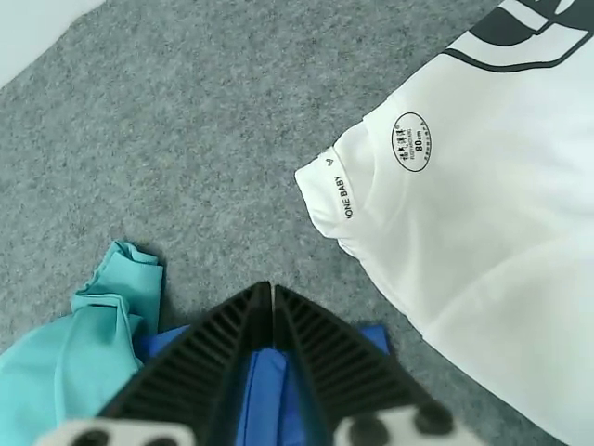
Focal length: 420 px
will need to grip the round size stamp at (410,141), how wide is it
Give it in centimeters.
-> 2.0 centimeters
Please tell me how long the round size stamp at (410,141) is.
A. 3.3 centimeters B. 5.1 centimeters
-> A
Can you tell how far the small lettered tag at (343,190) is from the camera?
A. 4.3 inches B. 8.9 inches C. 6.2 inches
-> B
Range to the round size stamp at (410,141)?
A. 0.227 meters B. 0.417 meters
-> A
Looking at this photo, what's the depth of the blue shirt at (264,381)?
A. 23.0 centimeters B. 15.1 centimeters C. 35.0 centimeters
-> A
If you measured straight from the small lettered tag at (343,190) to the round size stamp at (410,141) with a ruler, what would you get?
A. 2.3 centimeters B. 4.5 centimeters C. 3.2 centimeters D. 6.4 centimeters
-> B
